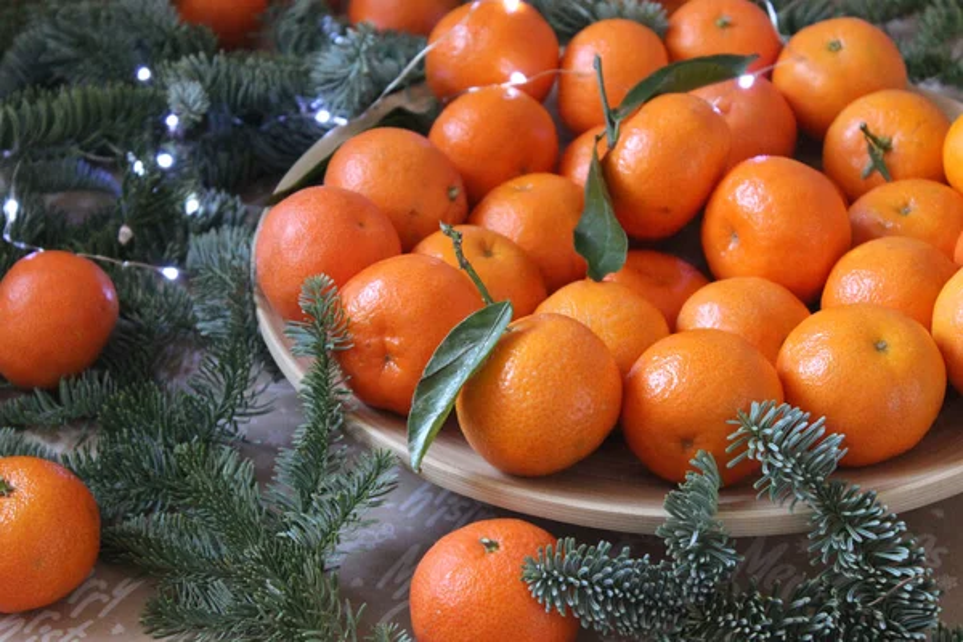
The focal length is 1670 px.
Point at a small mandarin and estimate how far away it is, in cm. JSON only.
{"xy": [694, 400], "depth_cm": 59.3}
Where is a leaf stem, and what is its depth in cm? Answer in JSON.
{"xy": [605, 105], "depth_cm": 70.3}
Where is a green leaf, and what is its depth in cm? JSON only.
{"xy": [451, 374], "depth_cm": 59.9}
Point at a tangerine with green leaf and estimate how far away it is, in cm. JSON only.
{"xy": [541, 397], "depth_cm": 59.0}
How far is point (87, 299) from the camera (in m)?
0.722
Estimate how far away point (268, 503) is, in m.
0.644
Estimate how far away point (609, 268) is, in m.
0.673
